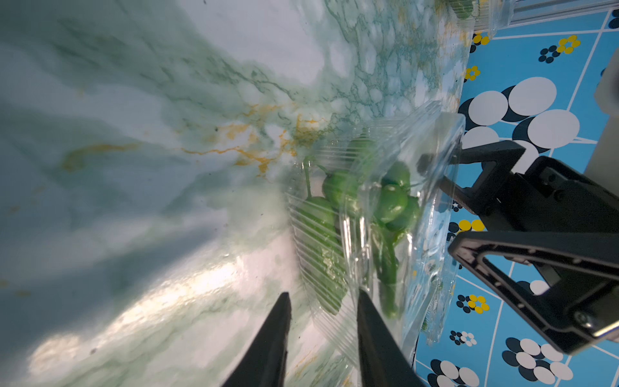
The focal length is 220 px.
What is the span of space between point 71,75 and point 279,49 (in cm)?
8.0

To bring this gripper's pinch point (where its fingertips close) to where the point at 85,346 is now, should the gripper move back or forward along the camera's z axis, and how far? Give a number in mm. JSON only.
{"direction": "back", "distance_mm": 21}

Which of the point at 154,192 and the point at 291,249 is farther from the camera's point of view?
the point at 291,249

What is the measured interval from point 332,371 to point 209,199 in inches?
9.61

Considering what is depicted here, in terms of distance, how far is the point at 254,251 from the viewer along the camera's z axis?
4.81 inches

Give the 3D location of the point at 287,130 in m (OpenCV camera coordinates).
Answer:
(-0.018, -0.028, 0.125)

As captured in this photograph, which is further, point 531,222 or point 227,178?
point 531,222

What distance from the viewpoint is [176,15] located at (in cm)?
7.7

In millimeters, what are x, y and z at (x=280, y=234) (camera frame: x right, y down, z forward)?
(-24, 30, 136)

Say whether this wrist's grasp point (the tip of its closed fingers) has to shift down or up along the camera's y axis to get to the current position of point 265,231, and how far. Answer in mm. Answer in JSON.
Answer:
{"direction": "up", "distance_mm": 24}

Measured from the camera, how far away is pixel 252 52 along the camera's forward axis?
0.330ft

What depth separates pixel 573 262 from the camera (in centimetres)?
10.1

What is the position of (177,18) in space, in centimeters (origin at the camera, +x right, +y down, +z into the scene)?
(-5.0, -5.5, 7.7)

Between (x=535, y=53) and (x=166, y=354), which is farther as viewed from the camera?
(x=535, y=53)

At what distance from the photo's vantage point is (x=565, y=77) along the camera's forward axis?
453 millimetres

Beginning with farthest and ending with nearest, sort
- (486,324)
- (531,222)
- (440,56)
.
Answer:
1. (486,324)
2. (440,56)
3. (531,222)

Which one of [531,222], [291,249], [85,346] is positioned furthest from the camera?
[531,222]

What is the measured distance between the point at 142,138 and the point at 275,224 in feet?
0.25

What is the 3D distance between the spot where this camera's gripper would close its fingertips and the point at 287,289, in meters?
0.06

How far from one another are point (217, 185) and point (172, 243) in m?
0.03

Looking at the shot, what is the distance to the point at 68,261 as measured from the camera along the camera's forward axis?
6.7cm

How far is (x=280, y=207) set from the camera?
0.433 feet

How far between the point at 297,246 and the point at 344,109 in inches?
3.96

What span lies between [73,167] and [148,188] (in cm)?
1.9

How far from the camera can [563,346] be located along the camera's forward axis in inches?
4.43

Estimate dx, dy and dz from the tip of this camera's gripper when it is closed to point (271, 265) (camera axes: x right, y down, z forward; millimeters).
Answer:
(-30, -2, 40)

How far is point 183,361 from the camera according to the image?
10.2 cm
